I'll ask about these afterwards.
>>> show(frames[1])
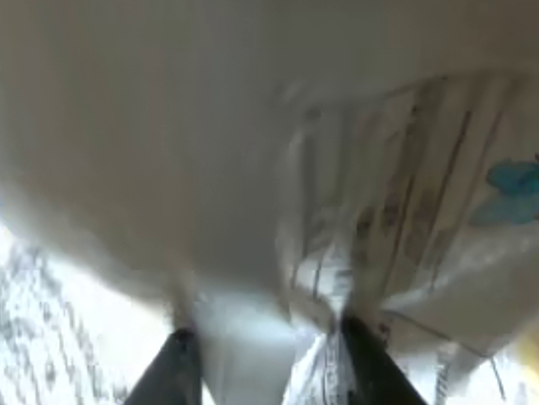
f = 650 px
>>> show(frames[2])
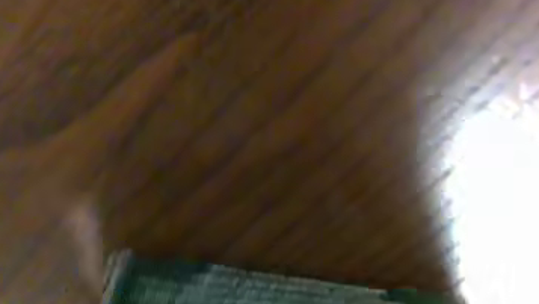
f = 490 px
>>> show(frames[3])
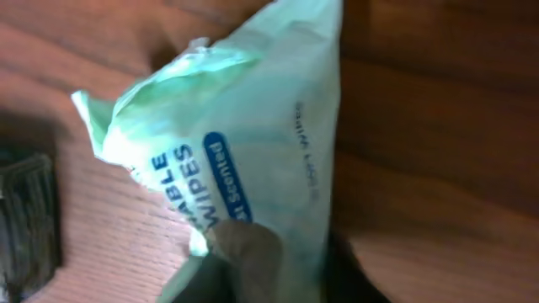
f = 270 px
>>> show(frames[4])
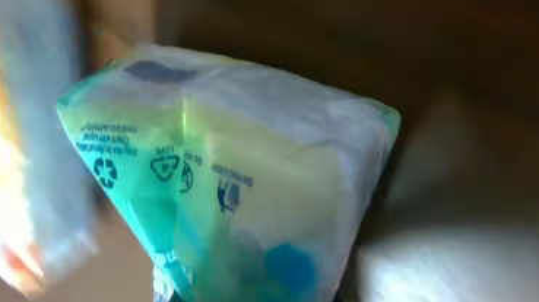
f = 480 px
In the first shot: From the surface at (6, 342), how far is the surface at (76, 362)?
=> around 1.3 centimetres
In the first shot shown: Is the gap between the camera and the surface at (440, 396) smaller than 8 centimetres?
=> nope
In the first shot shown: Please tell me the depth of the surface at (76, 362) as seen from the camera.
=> around 12.3 centimetres
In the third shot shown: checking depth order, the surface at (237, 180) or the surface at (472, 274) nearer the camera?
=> the surface at (237, 180)
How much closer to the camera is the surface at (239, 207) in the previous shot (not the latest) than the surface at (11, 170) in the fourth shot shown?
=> 2.2 centimetres
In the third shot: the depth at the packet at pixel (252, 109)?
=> around 6.5 centimetres
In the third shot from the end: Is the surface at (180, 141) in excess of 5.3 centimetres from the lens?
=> yep
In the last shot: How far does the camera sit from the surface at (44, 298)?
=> around 17.3 centimetres
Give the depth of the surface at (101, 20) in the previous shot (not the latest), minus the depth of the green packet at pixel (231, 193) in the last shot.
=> 2.2 centimetres
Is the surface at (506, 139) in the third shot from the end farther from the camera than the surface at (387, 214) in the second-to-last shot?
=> nope
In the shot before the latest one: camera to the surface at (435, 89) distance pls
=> around 8.2 centimetres
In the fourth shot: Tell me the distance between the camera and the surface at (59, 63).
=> around 9.1 centimetres
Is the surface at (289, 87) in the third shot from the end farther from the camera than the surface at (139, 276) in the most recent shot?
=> nope
